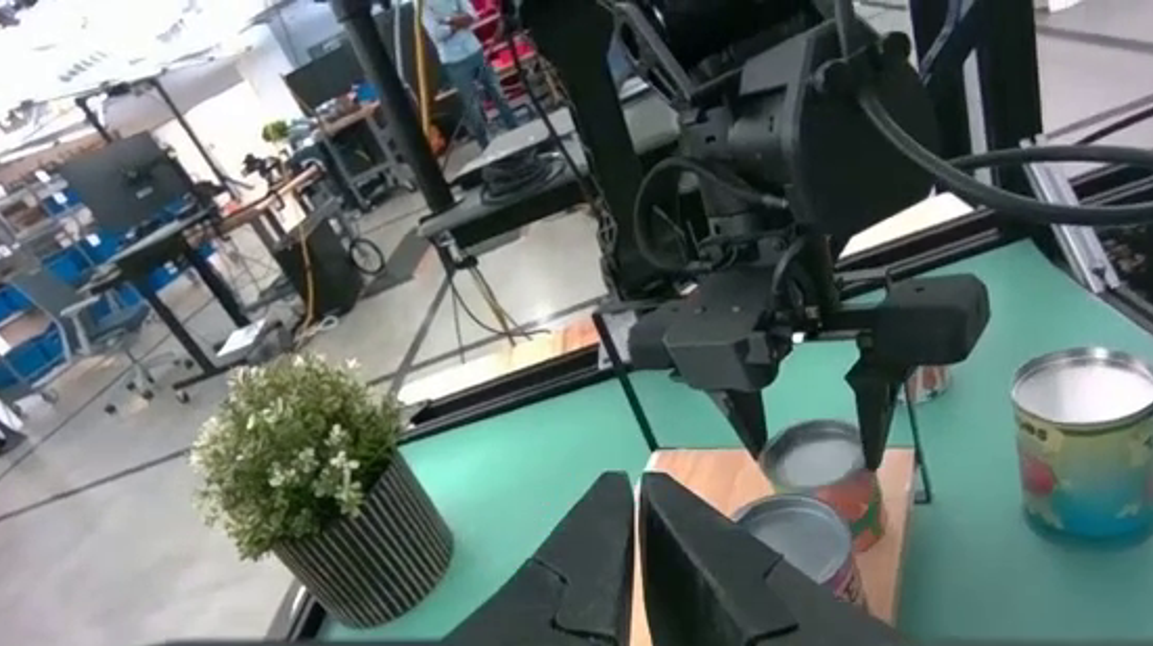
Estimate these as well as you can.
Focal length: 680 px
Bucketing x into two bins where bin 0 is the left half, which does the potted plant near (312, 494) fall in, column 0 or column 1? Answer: column 0
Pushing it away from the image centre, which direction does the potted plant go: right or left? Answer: left
